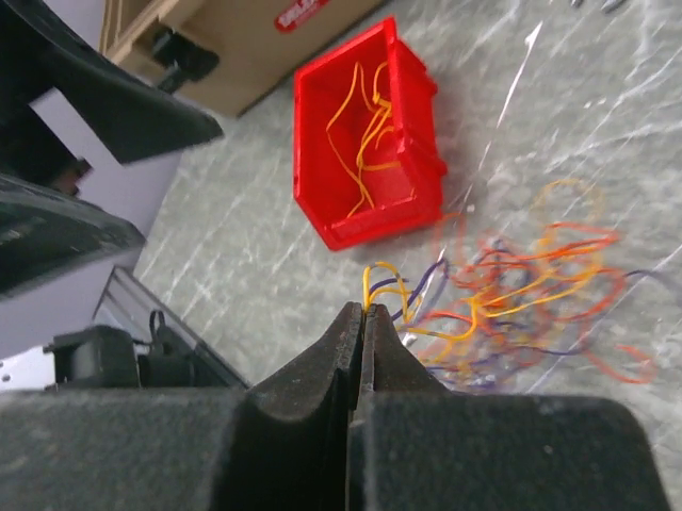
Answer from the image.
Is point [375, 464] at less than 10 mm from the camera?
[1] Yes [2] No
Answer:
2
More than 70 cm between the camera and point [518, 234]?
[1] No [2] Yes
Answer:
1
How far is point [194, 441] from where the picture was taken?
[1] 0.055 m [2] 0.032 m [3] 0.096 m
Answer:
2
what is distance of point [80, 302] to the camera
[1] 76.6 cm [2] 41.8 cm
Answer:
1
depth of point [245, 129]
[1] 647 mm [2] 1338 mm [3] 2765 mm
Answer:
1
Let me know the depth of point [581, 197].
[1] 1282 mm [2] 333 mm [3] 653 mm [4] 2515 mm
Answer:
2
